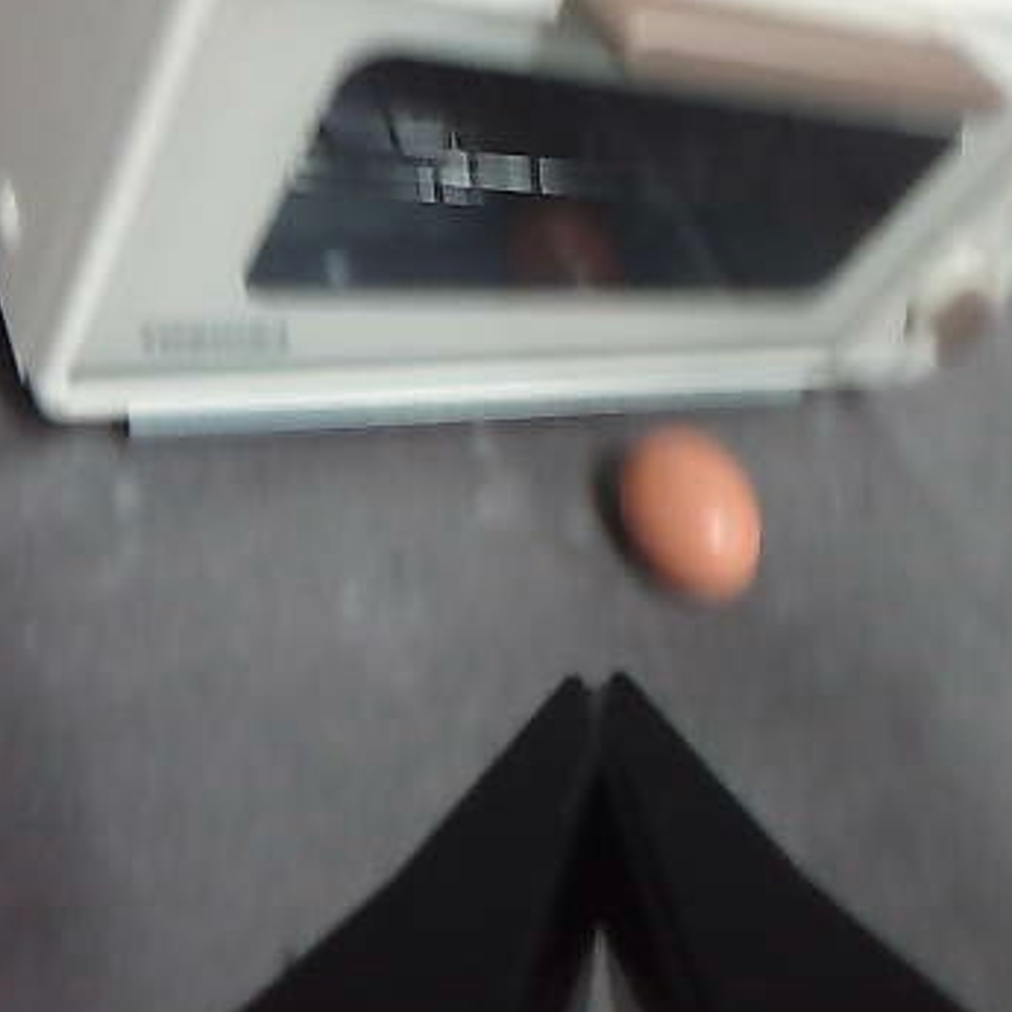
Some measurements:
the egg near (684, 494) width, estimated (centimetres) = 5
